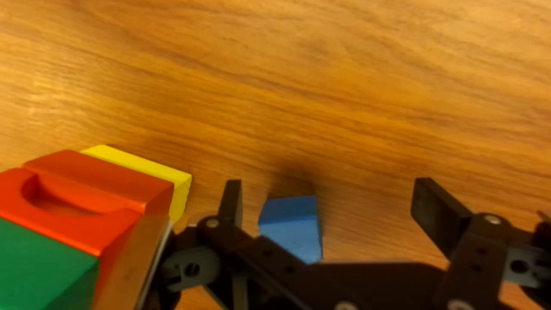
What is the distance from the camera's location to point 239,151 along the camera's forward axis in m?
0.187

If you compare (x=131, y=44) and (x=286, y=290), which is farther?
(x=131, y=44)

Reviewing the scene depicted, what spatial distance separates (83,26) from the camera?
181mm

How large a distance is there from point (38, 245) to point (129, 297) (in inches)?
1.90

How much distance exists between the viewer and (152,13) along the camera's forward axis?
0.573 feet

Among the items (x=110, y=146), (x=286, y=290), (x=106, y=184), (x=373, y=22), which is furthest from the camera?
(x=110, y=146)

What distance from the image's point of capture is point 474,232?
10.4cm

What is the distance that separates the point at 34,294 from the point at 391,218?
0.165m

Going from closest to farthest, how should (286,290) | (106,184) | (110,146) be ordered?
(286,290) < (106,184) < (110,146)

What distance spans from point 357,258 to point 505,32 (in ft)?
0.467

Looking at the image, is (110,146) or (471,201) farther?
(110,146)

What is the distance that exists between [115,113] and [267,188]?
102 mm

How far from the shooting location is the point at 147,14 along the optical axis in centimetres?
17.5

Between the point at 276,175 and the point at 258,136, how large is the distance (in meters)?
0.025

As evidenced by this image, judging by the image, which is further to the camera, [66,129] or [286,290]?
[66,129]

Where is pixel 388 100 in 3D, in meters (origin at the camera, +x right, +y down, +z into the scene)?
(0.060, -0.029, 0.168)

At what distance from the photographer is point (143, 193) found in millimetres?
143

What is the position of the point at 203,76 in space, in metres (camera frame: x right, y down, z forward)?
(-0.041, -0.045, 0.179)

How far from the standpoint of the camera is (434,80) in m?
0.163

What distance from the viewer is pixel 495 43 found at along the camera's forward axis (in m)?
0.155

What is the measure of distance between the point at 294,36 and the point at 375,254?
13.5cm

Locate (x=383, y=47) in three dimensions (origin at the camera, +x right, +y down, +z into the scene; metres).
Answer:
(0.056, -0.055, 0.163)

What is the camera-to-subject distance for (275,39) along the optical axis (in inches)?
6.65
